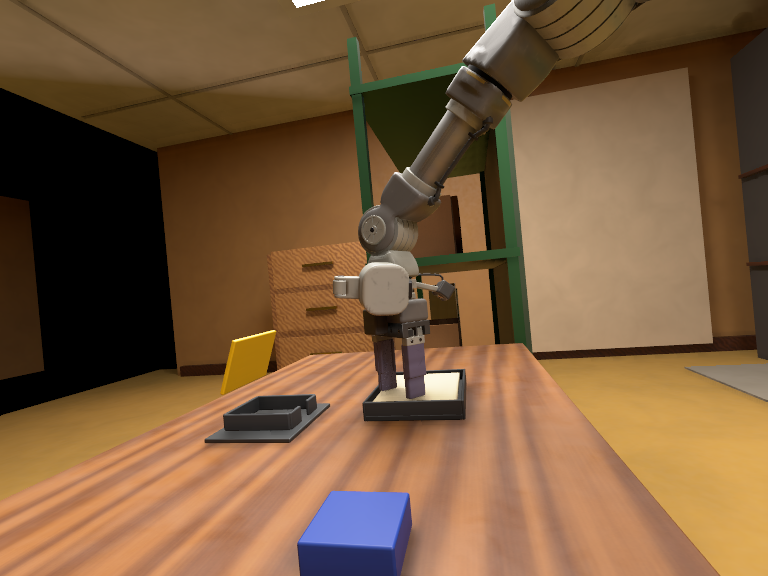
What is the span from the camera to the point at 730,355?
11.559ft

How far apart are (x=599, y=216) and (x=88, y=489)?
4304mm

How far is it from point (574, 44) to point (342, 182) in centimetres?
432.1

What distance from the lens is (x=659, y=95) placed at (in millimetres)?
3699

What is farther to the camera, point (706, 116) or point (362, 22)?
point (706, 116)

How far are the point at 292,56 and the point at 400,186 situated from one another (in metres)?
3.566

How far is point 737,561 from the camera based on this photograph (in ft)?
3.749

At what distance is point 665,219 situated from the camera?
370.8 cm

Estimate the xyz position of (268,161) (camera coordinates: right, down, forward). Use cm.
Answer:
(-141.5, -155.0, 475.6)

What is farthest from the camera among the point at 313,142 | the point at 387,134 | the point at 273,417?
the point at 313,142

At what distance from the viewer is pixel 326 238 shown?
181.65 inches

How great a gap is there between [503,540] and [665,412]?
2679 millimetres

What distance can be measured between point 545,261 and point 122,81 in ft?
14.325

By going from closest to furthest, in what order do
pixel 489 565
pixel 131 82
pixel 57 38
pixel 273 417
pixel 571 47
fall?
pixel 489 565 → pixel 571 47 → pixel 273 417 → pixel 57 38 → pixel 131 82

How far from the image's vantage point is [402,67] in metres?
3.745

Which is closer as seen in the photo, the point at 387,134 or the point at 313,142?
the point at 387,134

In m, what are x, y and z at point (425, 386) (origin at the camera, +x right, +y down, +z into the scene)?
(0.063, 0.150, 0.590)

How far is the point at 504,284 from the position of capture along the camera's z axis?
59.67 inches

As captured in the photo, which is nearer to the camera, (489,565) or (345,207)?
(489,565)

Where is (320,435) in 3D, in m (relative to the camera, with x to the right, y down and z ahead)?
(-0.080, 0.185, 0.486)

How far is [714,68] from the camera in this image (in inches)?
147.06

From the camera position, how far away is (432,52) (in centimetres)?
354.7

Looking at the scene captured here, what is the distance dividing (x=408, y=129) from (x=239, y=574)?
1.445 m
